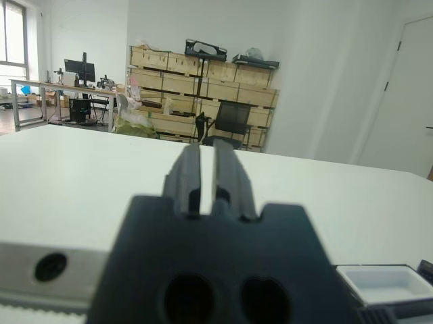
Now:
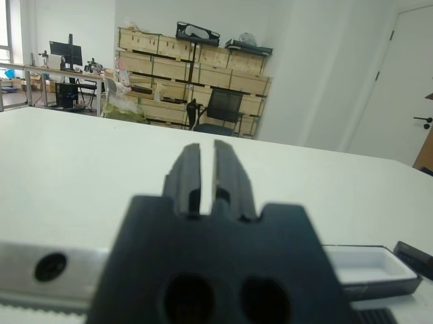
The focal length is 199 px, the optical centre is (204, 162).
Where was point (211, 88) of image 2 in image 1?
[219, 101]
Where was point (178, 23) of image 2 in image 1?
[187, 41]
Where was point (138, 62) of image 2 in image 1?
[148, 78]
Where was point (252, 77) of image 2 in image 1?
[259, 90]
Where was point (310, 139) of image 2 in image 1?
[320, 150]
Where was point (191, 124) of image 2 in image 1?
[200, 136]
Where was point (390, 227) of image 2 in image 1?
[411, 244]
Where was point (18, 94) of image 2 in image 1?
[33, 109]
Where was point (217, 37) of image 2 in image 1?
[224, 53]
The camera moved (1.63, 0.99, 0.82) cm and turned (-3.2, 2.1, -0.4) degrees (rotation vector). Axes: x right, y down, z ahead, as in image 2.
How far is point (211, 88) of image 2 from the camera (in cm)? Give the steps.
In image 1: (219, 101)
Lens distortion: small
With the camera's turn undone = (219, 101) rotated by (3.2, -2.1, 0.4) degrees = (212, 89)
Shift in x = 212 - 211 = 1 px, too small to triangulate
Depth by eye: about 263.6 cm
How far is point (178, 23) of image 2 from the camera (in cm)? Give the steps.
In image 1: (187, 41)
Lens distortion: small
With the camera's turn undone = (187, 41) rotated by (3.2, -2.1, 0.4) degrees = (180, 25)
Shift in x = 180 - 178 = 2 px, too small to triangulate
Depth by eye: about 241.1 cm
